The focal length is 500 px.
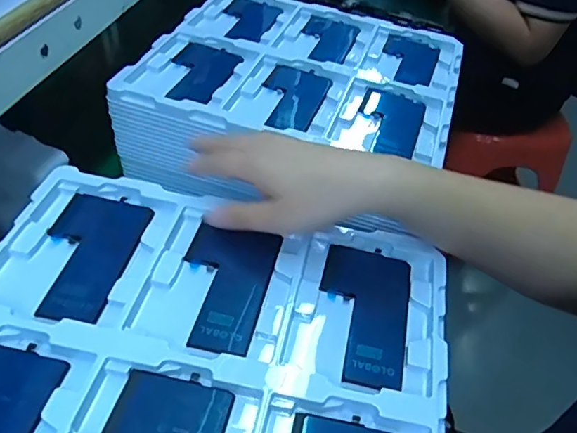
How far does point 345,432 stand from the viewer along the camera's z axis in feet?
0.980

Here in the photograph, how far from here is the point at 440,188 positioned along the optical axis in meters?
0.353

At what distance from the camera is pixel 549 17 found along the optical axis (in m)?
0.850

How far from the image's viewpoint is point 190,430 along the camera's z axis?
292 millimetres

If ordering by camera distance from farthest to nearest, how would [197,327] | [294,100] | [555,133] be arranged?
[555,133]
[294,100]
[197,327]

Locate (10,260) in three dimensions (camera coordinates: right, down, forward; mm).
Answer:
(-193, 31, 363)

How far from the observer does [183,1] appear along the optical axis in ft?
3.124

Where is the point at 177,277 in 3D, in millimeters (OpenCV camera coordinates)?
(-79, 44, 367)

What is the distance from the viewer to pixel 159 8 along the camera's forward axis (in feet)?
3.527

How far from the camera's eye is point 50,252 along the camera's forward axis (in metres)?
0.372

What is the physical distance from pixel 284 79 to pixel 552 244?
1.015 feet

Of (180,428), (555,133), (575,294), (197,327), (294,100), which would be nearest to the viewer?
(180,428)

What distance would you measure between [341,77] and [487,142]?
72.6 centimetres

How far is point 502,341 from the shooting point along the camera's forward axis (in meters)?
0.531

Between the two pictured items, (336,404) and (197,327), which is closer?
(336,404)

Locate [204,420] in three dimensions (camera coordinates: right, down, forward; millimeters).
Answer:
(-49, 119, 298)

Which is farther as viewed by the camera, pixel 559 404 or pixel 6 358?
pixel 559 404

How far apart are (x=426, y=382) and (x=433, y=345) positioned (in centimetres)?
2.8

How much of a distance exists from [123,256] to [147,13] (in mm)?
860

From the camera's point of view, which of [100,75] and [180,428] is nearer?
[180,428]

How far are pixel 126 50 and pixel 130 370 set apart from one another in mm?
952

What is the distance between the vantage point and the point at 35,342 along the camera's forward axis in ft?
1.066

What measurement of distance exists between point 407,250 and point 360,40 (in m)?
0.323
